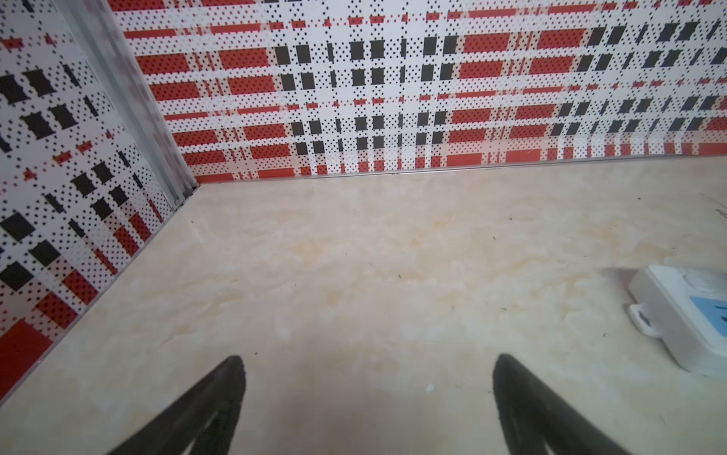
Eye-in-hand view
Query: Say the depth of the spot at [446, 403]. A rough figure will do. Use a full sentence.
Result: Seen from the camera, the spot at [446, 403] lies at a depth of 18 centimeters.
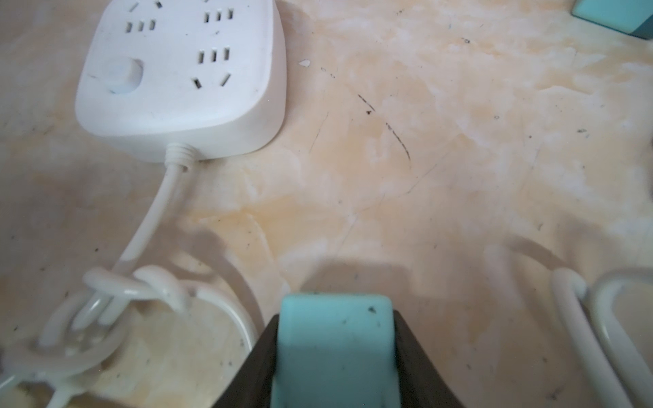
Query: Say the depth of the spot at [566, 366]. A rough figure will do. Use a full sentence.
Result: Seen from the camera, the spot at [566, 366] lies at a depth of 9 centimeters.
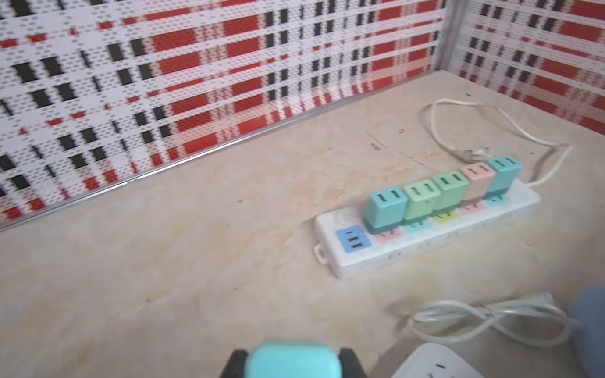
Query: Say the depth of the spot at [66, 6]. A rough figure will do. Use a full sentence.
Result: Seen from the camera, the spot at [66, 6] lies at a depth of 36 centimeters.
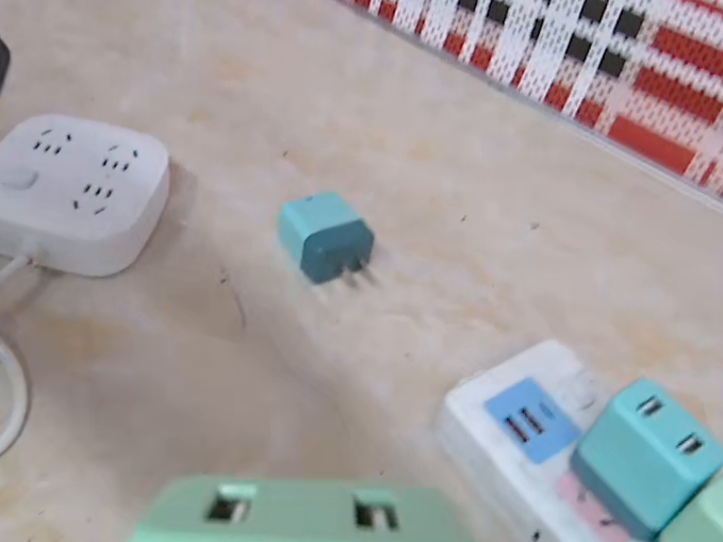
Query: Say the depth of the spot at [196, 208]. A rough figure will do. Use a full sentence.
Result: Seen from the camera, the spot at [196, 208] lies at a depth of 44 centimeters.
